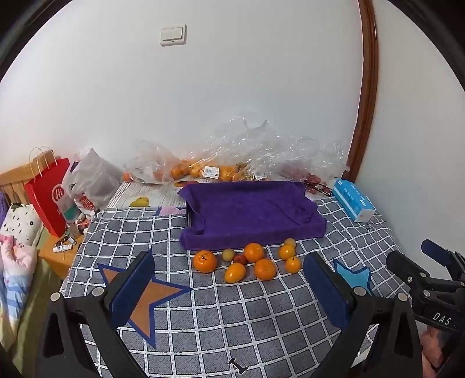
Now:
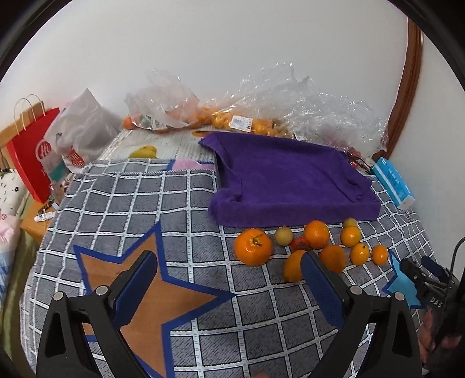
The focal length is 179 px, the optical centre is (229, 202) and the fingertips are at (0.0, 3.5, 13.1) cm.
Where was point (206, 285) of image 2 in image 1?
[176, 283]
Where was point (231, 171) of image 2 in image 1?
[197, 214]
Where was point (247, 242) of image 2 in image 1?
[198, 258]
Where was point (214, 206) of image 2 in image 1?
[182, 238]
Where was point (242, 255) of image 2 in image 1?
[197, 266]
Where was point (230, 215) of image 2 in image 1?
[193, 243]
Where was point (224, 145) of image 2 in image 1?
[194, 194]
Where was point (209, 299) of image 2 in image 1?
[177, 290]
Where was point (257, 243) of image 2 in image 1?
[204, 258]
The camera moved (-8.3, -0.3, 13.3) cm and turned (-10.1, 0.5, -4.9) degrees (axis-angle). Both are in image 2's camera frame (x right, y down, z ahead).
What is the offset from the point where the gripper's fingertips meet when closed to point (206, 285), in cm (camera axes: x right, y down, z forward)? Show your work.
Match in image 1: (176, 283)
Lens distortion: too large to triangulate
Depth ≈ 17.3 cm
Right of the camera ≈ -2.4 cm
Down from the camera ≈ 8.7 cm
From the fingertips = (right, down, depth) − fingertips = (-2.4, 8.7, 17.3) − (0.0, 3.5, 13.1) = (-2.4, 5.2, 4.2) cm
If I closed now, would that point be between the fingertips? no
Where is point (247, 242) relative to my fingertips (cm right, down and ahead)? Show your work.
Match in image 1: (198, 258)
Lens distortion: small
Without the rotation = (198, 258) rotated by (10.1, -0.5, 4.9) degrees = (194, 222)
Shift in x = 194 − 247 = -53 px
Pixels from centre = 194 − 229 = -35 px
Depth = (focal length × move right − pixels from centre × move ahead) ÷ shift = (179 × (-8.3) − (-35) × 13.3) ÷ (-53) = (-1485.7 − (-465.5)) ÷ (-53) = -1020.2 ÷ (-53) = 19.2 cm
Right of the camera = (x − centre x) × depth ÷ focal length = (247 − 229) × 19.2 ÷ 179 = 1.9 cm
Down from the camera = (y − centre y) × depth ÷ focal length = (242 − 202) × 19.2 ÷ 179 = 4.3 cm
From the fingertips = (right, down, depth) − fingertips = (1.9, 4.3, 19.2) − (0.0, 3.5, 13.1) = (1.9, 0.8, 6.1) cm
If I closed now, would that point be between the fingertips? no
